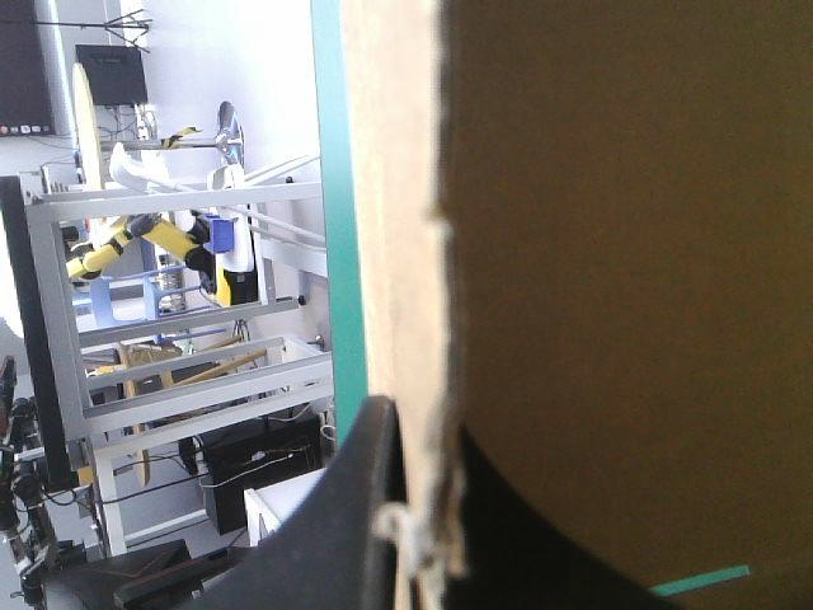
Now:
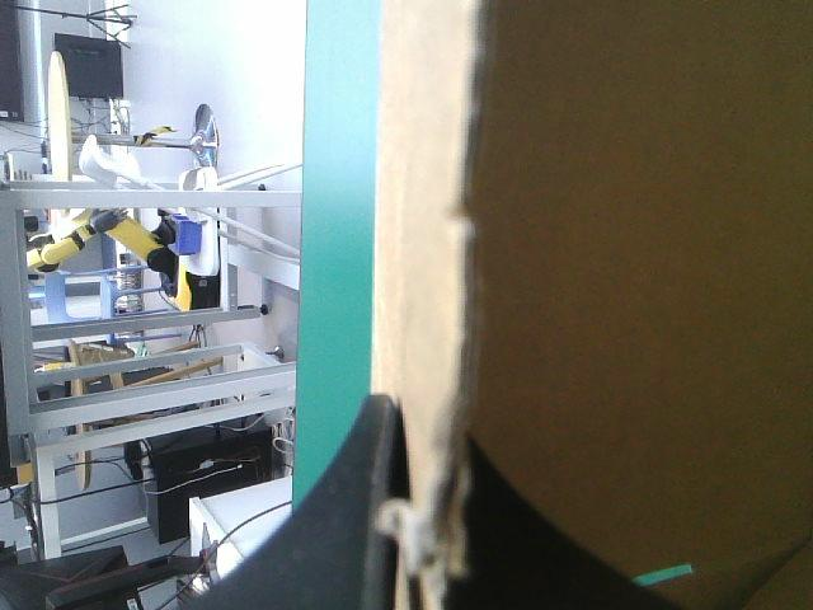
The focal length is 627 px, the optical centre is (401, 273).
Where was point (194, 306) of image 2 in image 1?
[235, 302]
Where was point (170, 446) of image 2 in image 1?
[222, 440]
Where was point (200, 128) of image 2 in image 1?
[224, 126]
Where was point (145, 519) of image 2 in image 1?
[204, 511]
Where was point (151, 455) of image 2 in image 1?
[204, 450]
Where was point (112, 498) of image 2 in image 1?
[171, 494]
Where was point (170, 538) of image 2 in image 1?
[230, 528]
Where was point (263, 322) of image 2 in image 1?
[302, 312]
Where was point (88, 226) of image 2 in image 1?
[125, 232]
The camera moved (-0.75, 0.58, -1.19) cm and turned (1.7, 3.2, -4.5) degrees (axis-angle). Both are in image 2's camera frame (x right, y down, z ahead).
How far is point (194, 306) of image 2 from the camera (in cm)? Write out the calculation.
Match in image 1: (235, 302)
Lens distortion: small
With the camera's turn undone = (235, 302) rotated by (-1.7, -3.2, 4.5) degrees = (194, 307)
Parallax in y = 307 - 306 = 1 px, too small to triangulate
Estimated depth ≈ 390.3 cm
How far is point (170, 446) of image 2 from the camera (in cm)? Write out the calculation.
Match in image 1: (222, 440)
Lens distortion: small
With the camera's turn undone = (222, 440) rotated by (-1.7, -3.2, 4.5) degrees = (168, 447)
Parallax in x = 168 - 170 = -2 px, too small to triangulate
Estimated depth ≈ 270.1 cm
